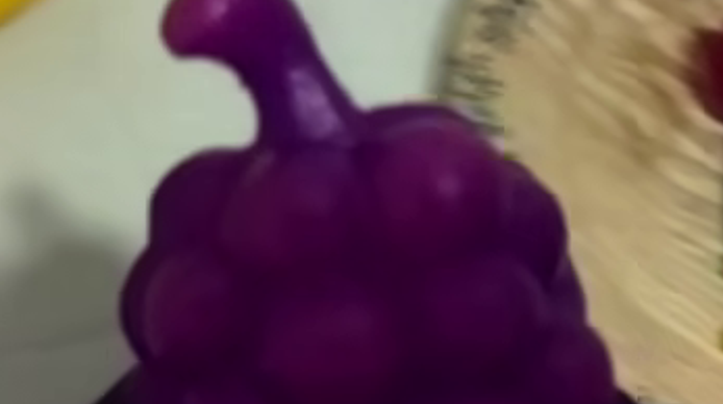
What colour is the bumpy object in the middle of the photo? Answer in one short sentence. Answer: The bumpy object is purple.
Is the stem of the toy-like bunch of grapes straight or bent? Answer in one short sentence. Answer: The stem is bent, with its tip curving to the left.
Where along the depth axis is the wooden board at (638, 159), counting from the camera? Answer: 35.6 centimeters
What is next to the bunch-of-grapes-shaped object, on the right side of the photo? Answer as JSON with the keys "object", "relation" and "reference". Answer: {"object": "tan wood-like surface with a dark edge", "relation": "next to", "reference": "bunch-of-grapes-shaped object"}
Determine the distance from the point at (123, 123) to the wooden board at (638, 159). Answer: 23.0 centimeters
